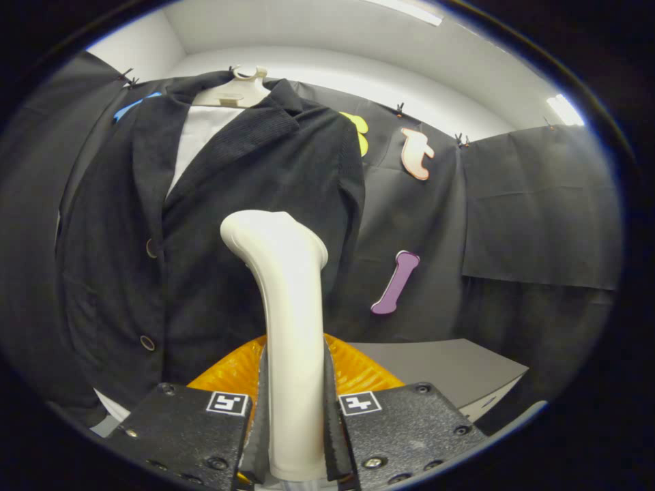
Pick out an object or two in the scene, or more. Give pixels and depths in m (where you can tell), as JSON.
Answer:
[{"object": "white shirt", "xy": [198, 140], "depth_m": 0.209}, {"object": "flat grey table", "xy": [443, 368], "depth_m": 0.367}, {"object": "pale hanger", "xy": [239, 85]}, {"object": "garment steamer", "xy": [286, 327], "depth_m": 0.108}]

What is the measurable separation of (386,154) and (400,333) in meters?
0.842

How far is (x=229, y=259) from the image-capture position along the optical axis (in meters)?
0.198

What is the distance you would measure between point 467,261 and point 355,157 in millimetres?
844

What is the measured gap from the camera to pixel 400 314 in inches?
33.68

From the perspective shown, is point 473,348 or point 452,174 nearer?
point 473,348

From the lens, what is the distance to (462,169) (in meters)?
0.909

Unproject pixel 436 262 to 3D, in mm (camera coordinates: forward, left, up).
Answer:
(879, -470, -79)

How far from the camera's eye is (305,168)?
9.40 inches

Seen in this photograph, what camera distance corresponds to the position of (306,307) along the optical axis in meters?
0.117

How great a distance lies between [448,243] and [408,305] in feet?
1.159

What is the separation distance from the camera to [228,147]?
19.6 cm

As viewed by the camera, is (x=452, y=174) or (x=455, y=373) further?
(x=452, y=174)

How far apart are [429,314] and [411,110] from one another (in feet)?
3.640

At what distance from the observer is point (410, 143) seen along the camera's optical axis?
82.2 centimetres

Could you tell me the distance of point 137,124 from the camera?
149mm

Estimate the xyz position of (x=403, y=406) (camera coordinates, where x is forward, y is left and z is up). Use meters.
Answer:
(0.055, -0.030, -0.064)

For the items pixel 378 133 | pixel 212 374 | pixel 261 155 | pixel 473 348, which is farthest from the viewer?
pixel 378 133
